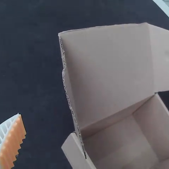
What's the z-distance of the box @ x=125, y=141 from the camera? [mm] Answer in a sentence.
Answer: The camera sees the box @ x=125, y=141 at a depth of 365 mm.
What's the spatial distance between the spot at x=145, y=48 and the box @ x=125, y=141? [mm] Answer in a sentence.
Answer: The real-world distance between the spot at x=145, y=48 and the box @ x=125, y=141 is approximately 186 mm.
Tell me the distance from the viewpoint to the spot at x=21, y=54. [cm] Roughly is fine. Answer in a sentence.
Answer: The estimated depth of the spot at x=21, y=54 from the camera is 40 cm.
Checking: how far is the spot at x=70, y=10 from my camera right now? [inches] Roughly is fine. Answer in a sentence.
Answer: Seen from the camera, the spot at x=70, y=10 lies at a depth of 21 in.
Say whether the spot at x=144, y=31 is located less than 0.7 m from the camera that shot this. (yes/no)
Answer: yes
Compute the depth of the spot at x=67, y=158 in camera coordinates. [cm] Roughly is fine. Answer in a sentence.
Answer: The camera sees the spot at x=67, y=158 at a depth of 32 cm.
